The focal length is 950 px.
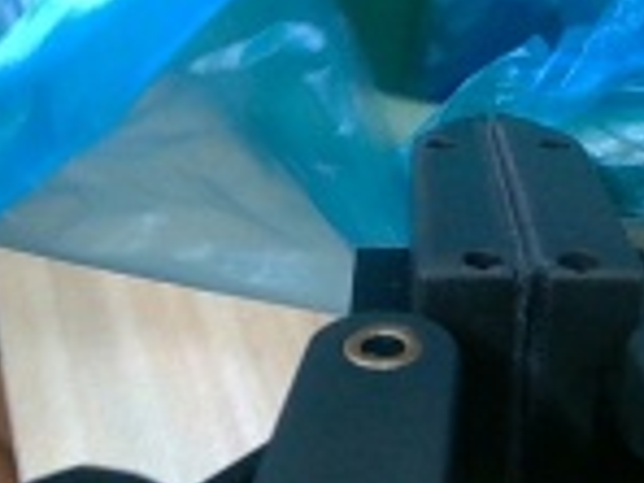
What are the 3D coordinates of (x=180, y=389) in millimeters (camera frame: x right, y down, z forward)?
(-49, 52, 345)

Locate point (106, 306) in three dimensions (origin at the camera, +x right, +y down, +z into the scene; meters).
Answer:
(-0.082, 0.024, 0.378)

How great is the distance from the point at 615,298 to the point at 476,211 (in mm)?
16

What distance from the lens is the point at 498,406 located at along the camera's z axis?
0.265 feet

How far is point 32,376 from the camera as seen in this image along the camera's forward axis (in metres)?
0.371

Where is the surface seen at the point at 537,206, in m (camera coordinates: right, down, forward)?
(0.020, -0.003, 0.086)

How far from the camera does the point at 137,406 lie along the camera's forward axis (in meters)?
0.347

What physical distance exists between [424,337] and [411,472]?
15 millimetres

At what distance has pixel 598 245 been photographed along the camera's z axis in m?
0.079

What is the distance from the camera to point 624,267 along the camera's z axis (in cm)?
7.6

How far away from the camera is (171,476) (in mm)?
327

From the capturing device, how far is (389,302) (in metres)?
0.089

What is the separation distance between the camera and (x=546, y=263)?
0.077 m

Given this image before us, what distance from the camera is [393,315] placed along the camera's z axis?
0.076 metres

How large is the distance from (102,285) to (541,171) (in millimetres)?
312
